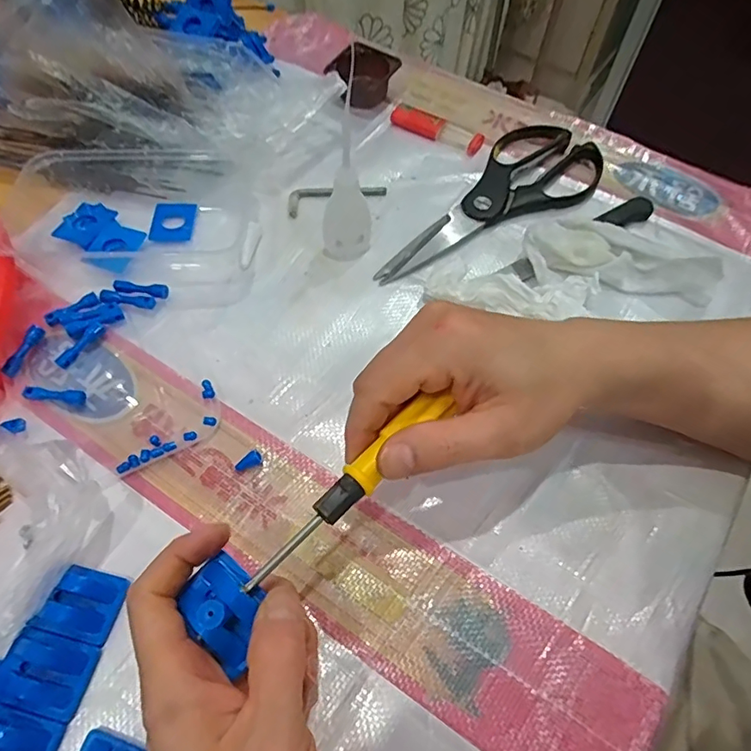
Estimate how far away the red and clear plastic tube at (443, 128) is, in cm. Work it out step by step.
Edge pixels: (391, 112), (481, 147)
True size ≈ 8.3 cm
Size in pixels = √((481 − 391)² + (147 − 112)²) = 97 px
Focal length ≈ 520 px
Distance = focal length × true size ÷ size in pixels = 520 × 8.3 ÷ 97 = 44.5 cm
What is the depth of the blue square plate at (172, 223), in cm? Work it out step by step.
Edge pixels: (151, 223), (195, 223)
True size ≈ 3.4 cm
Size in pixels = 195 − 151 = 44 px
Distance = focal length × true size ÷ size in pixels = 520 × 3.4 ÷ 44 = 40.2 cm
